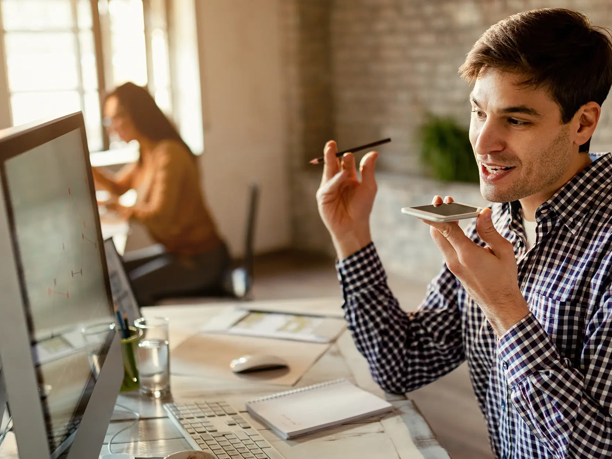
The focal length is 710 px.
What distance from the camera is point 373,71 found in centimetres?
517

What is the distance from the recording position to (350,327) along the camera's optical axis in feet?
4.89

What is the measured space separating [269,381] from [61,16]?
3623 millimetres

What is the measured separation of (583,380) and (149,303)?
233 centimetres

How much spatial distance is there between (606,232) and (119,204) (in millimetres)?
2573

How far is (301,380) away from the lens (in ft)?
4.81

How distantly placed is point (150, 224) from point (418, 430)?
220 centimetres

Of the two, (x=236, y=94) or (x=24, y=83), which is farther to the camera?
(x=236, y=94)

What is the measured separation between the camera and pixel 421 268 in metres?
4.59

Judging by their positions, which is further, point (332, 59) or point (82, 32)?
point (332, 59)

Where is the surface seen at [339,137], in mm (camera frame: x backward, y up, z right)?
(-5513, 722, 261)

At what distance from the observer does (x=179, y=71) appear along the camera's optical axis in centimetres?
496

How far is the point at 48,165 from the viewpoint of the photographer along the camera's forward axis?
0.88 m

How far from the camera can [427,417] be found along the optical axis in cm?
276

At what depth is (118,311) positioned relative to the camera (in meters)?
1.46

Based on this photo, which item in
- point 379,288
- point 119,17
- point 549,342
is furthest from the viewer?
point 119,17

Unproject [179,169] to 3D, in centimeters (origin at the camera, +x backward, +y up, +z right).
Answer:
(-328, 28, -59)

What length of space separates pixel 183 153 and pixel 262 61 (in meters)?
2.09

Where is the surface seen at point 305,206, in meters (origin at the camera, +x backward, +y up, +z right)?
(-5.38, 0.18, 0.00)

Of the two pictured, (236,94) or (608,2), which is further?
(236,94)

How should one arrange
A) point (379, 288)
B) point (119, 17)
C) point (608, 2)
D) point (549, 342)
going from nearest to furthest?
point (549, 342) < point (379, 288) < point (608, 2) < point (119, 17)

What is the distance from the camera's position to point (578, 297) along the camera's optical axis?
1.12m

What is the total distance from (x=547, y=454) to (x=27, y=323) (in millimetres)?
850
